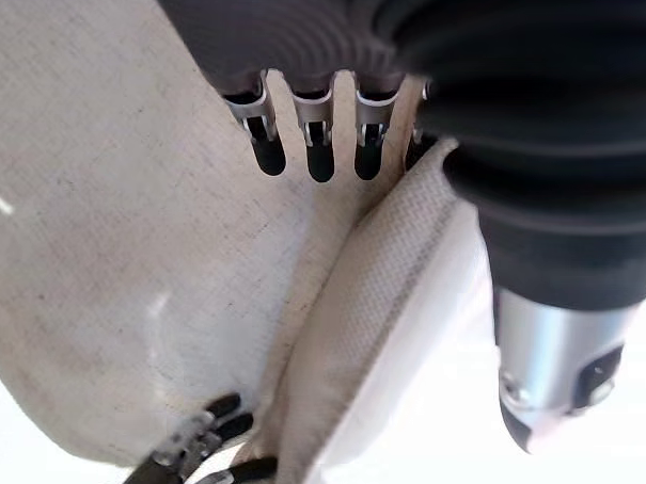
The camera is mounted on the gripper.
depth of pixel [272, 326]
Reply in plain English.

Along the camera's viewing axis, pixel [272, 326] is 20.4 cm out.

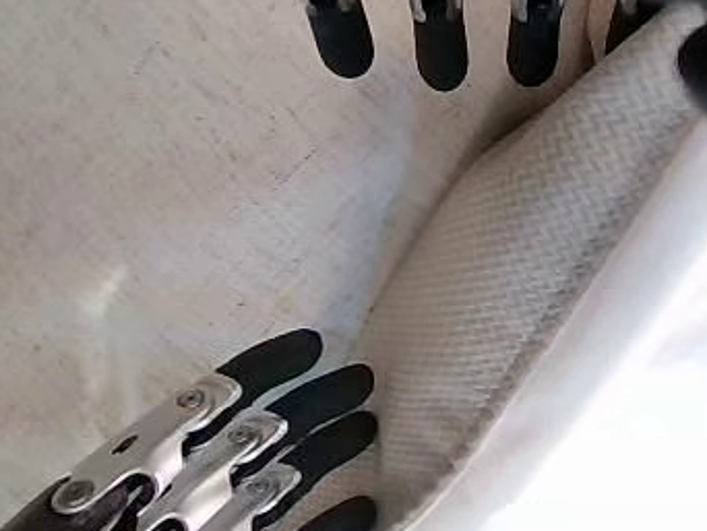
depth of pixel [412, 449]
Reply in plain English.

Along the camera's viewing axis, pixel [412, 449] is 18.4 cm out.

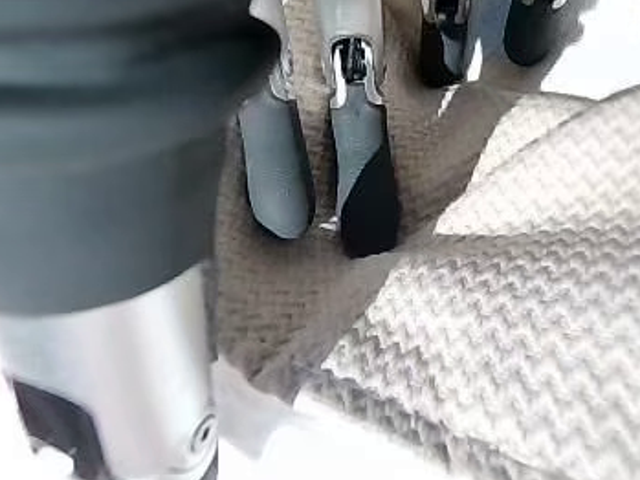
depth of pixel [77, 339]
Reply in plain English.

Along the camera's viewing axis, pixel [77, 339] is 6.7 cm out.

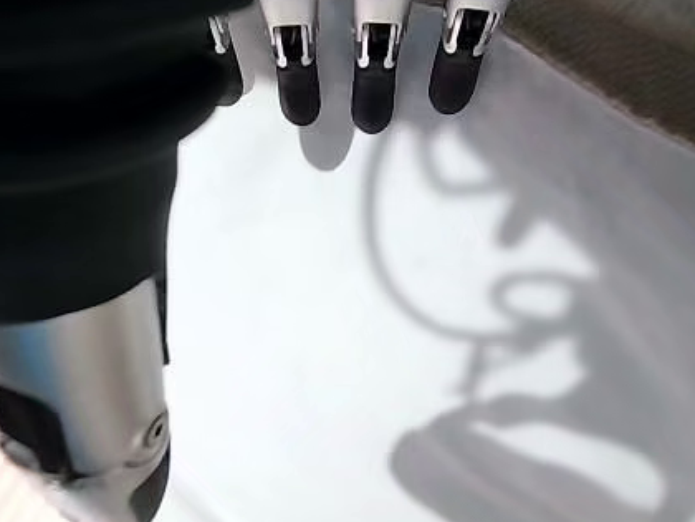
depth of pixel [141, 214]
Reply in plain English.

Along the camera's viewing axis, pixel [141, 214] is 6.2 cm out.

